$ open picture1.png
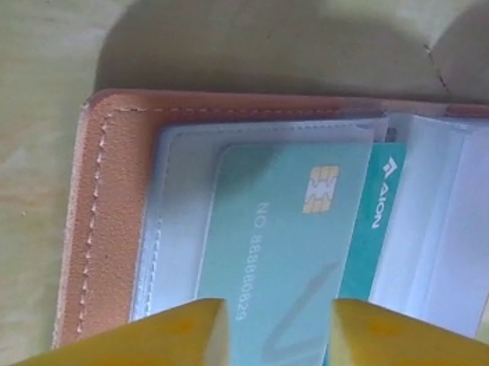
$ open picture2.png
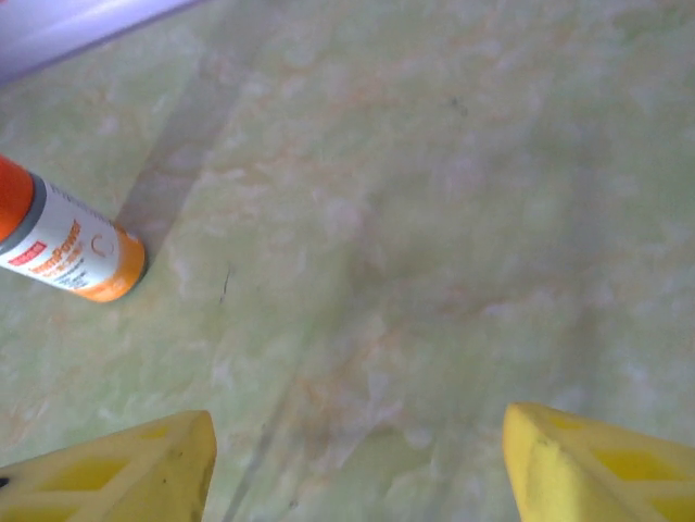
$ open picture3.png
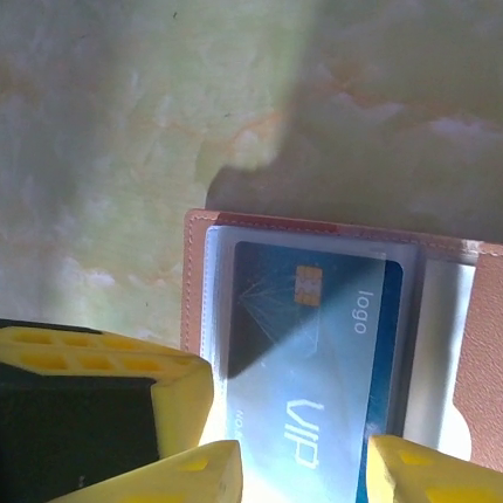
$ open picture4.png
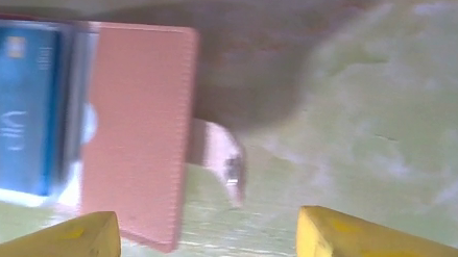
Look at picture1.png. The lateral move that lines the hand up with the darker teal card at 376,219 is 1.0 inches right.
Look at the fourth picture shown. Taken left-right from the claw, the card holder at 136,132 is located 1.3 inches left.
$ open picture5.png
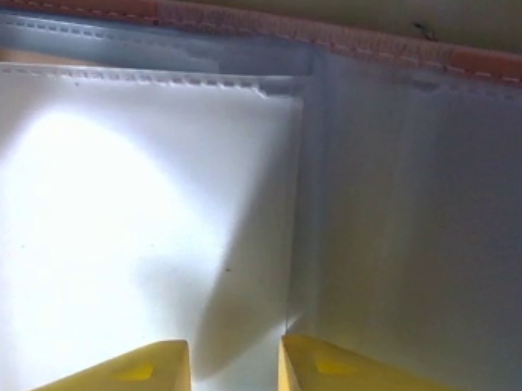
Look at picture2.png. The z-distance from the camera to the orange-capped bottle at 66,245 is 9.3 inches.
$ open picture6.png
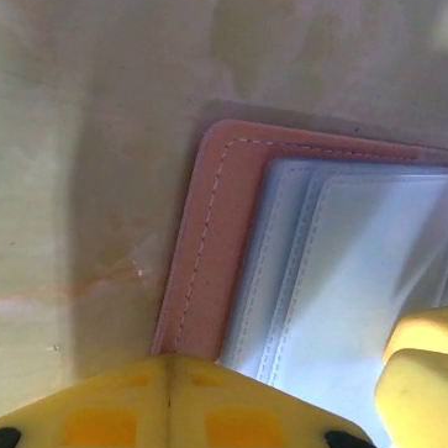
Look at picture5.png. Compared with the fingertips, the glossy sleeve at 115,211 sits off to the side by 0.8 inches left.
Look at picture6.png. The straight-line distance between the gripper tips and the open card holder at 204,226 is 1.1 inches.
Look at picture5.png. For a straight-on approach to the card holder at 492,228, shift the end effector 1.4 inches right and 1.1 inches up.
